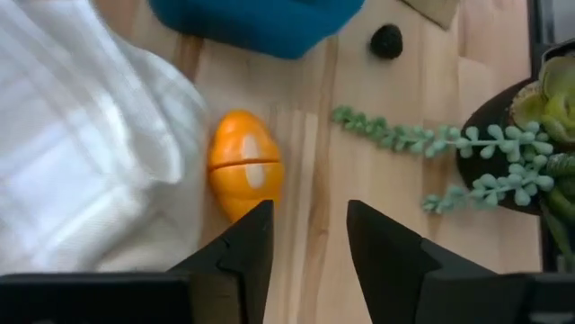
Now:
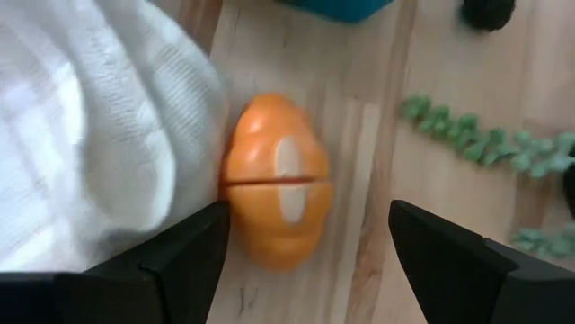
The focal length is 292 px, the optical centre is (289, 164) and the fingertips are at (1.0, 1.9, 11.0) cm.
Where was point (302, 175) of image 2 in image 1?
[260, 157]
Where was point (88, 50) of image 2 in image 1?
[121, 87]
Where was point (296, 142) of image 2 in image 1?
[256, 138]
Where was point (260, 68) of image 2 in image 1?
[230, 92]
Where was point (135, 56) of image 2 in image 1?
[150, 89]
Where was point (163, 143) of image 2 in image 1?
[172, 140]
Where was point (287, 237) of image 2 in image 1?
[254, 199]
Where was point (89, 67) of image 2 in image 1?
[122, 98]
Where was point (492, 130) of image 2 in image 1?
[396, 126]
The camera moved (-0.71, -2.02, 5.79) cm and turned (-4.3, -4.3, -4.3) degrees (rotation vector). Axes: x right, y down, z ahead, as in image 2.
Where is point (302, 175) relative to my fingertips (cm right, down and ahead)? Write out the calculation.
Same point in image 1: (260, 157)
Lens distortion: small
Without the rotation = (260, 157) rotated by (4.3, 4.3, 4.3) degrees = (283, 134)
Shift in y = 134 - 175 = -41 px
Pixels from centre = 134 - 164 = -30 px
Depth = (focal length * move down - pixels from centre * move ahead) / shift = (292 * (-2.02) - (-30) * 5.79) / (-41) = (-589.84 - (-173.7)) / (-41) = -416.14 / (-41) = 10.1 cm
Right of the camera = (x - centre x) * depth / focal length = (302 - 289) * 10.1 / 292 = 0.4 cm
Down from the camera = (y - centre y) * depth / focal length = (175 - 164) * 10.1 / 292 = 0.4 cm
From the fingertips = (right, down, depth) - fingertips = (0.4, 0.4, 10.1) - (1.0, 1.9, 11.0) = (-0.6, -1.5, -0.9) cm
Between the fingers? maybe
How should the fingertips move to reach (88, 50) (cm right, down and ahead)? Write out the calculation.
Same point in image 1: (121, 87)
Lens distortion: small
Without the rotation = (121, 87) rotated by (4.3, 4.3, 4.3) degrees = (152, 55)
Shift in x = 152 - 88 = 64 px
Pixels from centre = 152 - 289 = -137 px
Depth = (focal length * move right - pixels from centre * move ahead) / shift = (292 * (-0.71) - (-137) * 5.79) / 64 = (-207.32 - (-793.23)) / 64 = 585.91 / 64 = 9.2 cm
Right of the camera = (x - centre x) * depth / focal length = (88 - 289) * 9.2 / 292 = -6.3 cm
Down from the camera = (y - centre y) * depth / focal length = (50 - 164) * 9.2 / 292 = -3.6 cm
From the fingertips = (right, down, depth) - fingertips = (-6.3, -3.6, 9.2) - (1.0, 1.9, 11.0) = (-7.3, -5.5, -1.8) cm
Between the fingers? no
